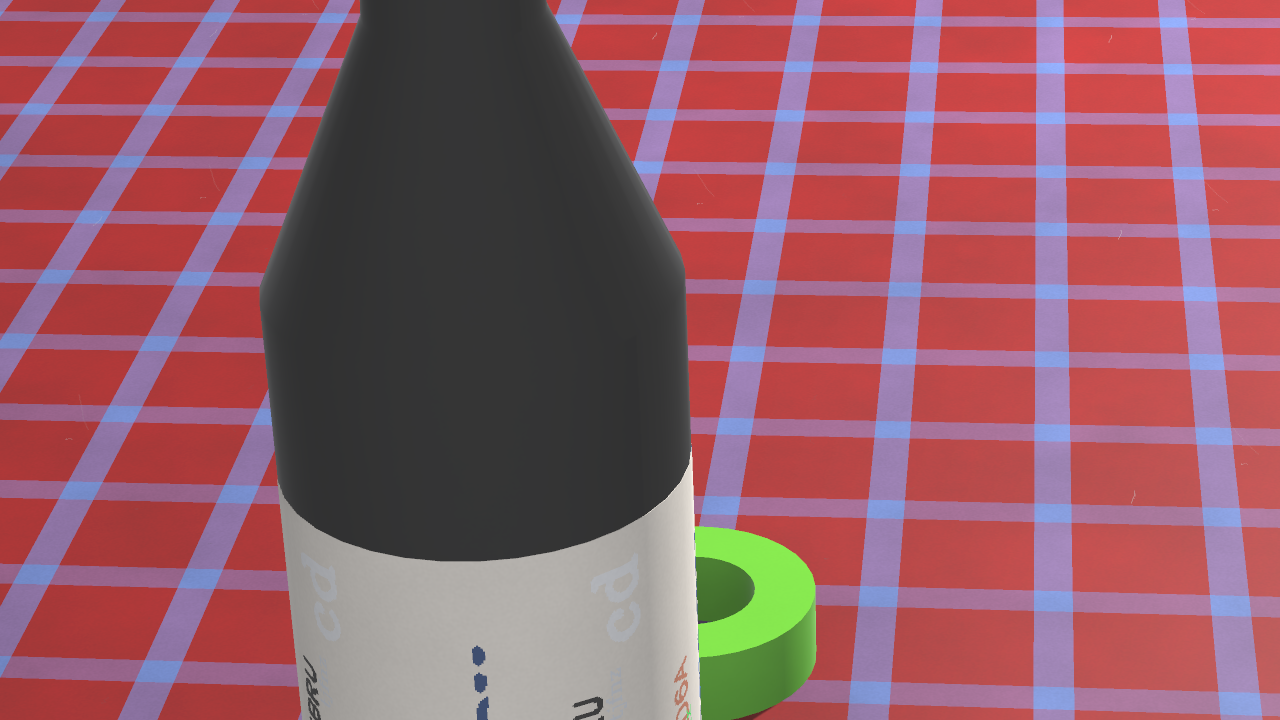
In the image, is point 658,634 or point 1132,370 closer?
point 658,634

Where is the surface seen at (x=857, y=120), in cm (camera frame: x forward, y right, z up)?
(109.5, 7.5, 8.2)

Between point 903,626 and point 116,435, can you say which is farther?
point 116,435

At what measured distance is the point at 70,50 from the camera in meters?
1.18

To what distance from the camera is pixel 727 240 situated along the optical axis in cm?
101.3

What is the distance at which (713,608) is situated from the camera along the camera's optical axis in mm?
810

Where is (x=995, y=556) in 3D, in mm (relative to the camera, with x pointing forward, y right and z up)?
(836, 93, -52)

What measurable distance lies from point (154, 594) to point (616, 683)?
0.29 m

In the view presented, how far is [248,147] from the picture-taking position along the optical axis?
1.09 metres

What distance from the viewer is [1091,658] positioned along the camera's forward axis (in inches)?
31.13

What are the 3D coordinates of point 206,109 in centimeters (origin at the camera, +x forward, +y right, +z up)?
(112.5, -15.3, 8.8)

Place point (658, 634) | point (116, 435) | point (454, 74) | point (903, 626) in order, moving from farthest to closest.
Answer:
point (116, 435), point (903, 626), point (658, 634), point (454, 74)

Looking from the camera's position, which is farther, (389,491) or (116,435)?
(116,435)

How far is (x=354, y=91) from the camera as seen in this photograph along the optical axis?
0.54 metres

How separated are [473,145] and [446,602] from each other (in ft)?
0.27

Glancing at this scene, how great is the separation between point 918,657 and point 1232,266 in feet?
0.80

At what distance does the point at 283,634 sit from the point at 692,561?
0.822ft

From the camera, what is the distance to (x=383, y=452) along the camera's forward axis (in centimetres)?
54.5

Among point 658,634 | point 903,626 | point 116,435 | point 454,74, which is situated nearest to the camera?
point 454,74

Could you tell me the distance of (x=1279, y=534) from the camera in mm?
840

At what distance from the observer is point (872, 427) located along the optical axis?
0.90 meters

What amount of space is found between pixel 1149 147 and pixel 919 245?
0.11 meters

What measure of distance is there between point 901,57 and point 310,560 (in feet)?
2.01
